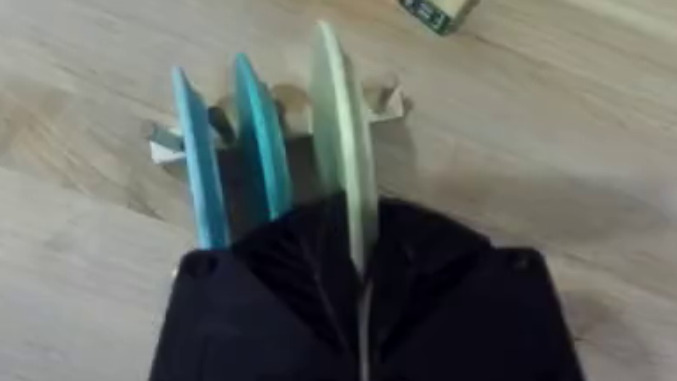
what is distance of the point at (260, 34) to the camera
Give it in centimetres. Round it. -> 34 cm
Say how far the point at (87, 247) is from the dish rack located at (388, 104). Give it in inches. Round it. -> 7 in
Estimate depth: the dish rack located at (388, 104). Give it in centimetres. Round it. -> 33 cm
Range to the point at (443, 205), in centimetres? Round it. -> 34 cm
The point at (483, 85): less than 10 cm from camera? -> no
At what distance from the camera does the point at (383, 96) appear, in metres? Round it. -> 0.34 m
